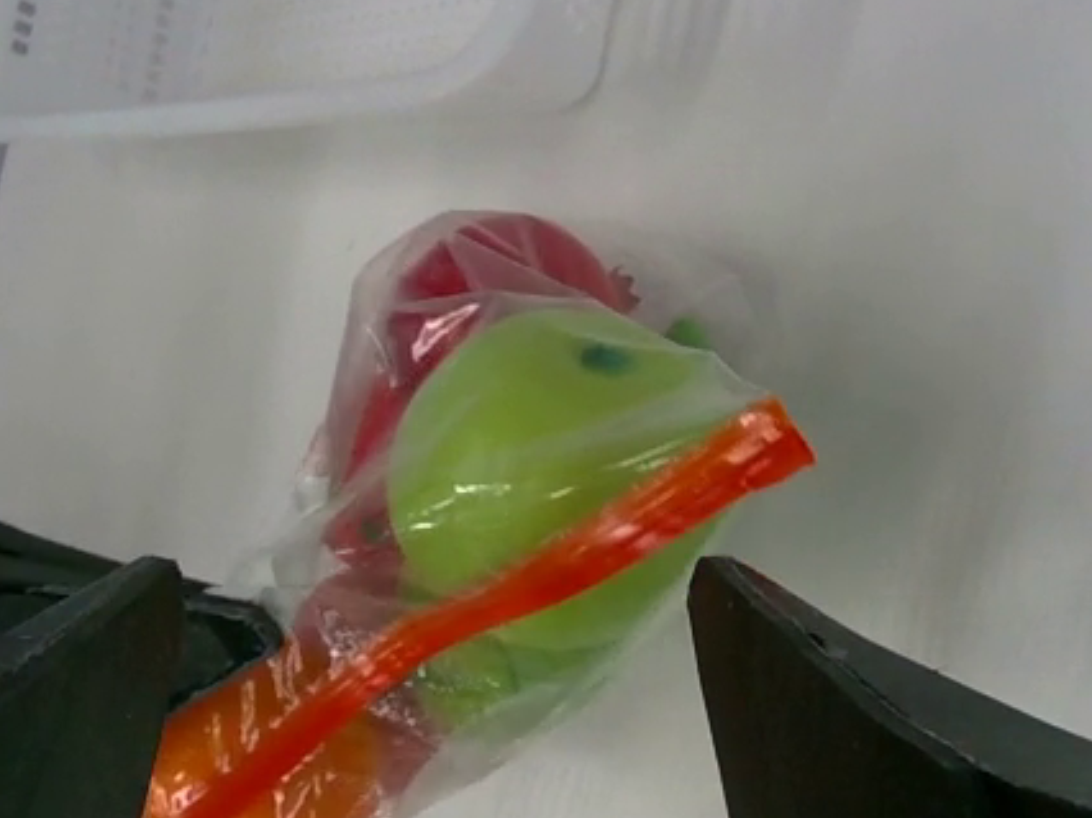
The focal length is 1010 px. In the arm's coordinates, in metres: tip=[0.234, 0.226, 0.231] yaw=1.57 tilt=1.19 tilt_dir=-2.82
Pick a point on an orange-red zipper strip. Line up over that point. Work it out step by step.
Orange-red zipper strip: pixel (511, 598)
Going straight down, the gripper lands at: (855, 614)
Error right in the picture ≈ -0.030 m
Error up in the picture ≈ 0.000 m
Picture right, in the arm's axes = (cos(yaw), sin(yaw)) = (cos(1.57), sin(1.57)) = (0.001, 1.000)
Picture up, in the arm's axes = (-sin(yaw), cos(yaw)) = (-1.000, 0.001)
Move = error right × picture right + error up × picture up = -0.030 × (0.001, 1.000) + 0.000 × (-1.000, 0.001) = (0.000, -0.030) m
New position = tip + move = (0.234, 0.226) + (0.000, -0.030) = (0.234, 0.196) m
Distance to move = √(0.000² + (-0.030)²) = 0.030 m
Lined up already (within 0.02 m)? 0.030 ≥ 0.02, so no
